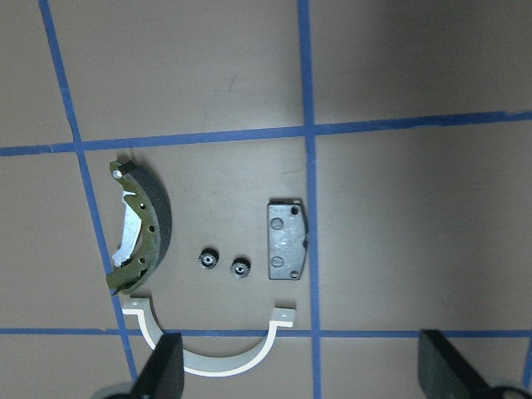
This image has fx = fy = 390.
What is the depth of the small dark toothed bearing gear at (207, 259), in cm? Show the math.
Actual span ≈ 2.3 cm
Opposite edges: (201, 265), (216, 251)
Span in the image = √((216 − 201)² + (265 − 251)²) = 21 px
Distance = focal length × actual span ÷ span in the image = 390 × 2.3 ÷ 21 = 42.7 cm
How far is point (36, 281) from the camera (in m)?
0.472
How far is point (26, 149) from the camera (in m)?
0.413
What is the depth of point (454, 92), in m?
0.347
